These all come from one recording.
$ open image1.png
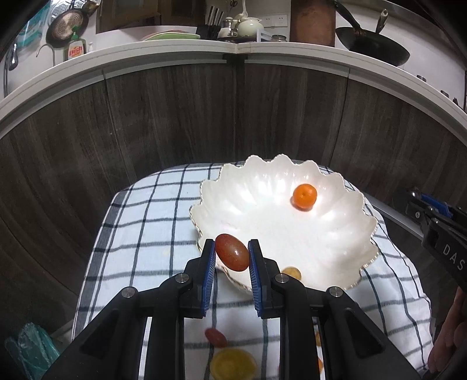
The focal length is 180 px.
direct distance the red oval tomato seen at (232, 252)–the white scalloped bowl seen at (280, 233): 19.3 centimeters
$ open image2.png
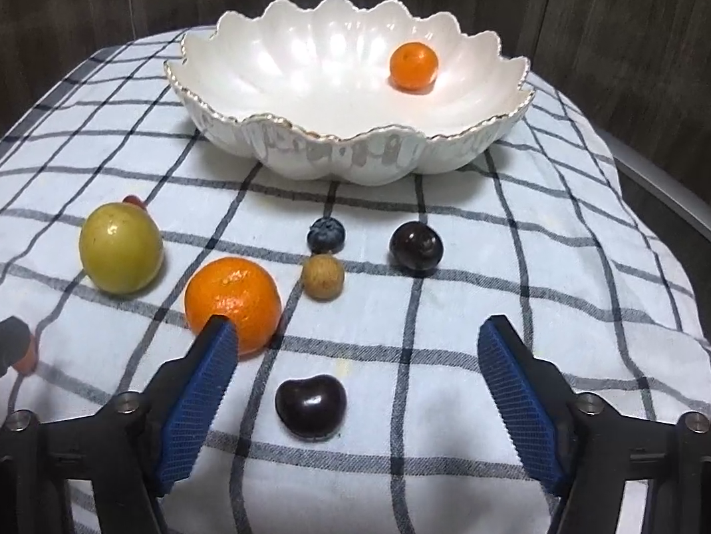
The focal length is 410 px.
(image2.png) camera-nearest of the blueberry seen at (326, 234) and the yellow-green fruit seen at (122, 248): the yellow-green fruit
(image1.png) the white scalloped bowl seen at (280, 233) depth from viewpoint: 28.1 centimeters
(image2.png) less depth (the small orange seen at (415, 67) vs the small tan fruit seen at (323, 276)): the small tan fruit
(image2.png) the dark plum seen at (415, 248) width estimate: 2.9 centimeters
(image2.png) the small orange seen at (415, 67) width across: 4.5 centimeters
